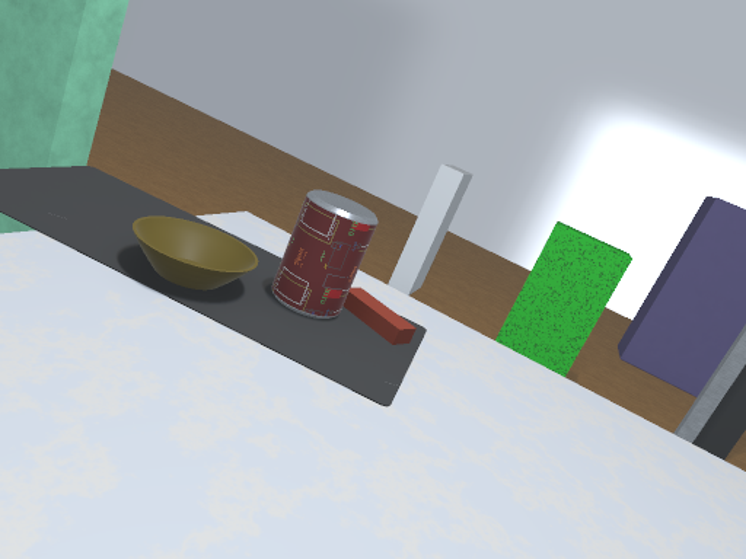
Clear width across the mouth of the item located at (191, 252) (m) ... 0.11
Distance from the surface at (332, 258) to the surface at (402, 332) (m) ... 0.11
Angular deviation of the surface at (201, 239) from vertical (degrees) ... 39
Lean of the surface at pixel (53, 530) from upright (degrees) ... 90
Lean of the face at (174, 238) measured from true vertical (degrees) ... 40
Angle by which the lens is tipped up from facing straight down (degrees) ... 73
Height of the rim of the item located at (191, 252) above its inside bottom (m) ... 0.03
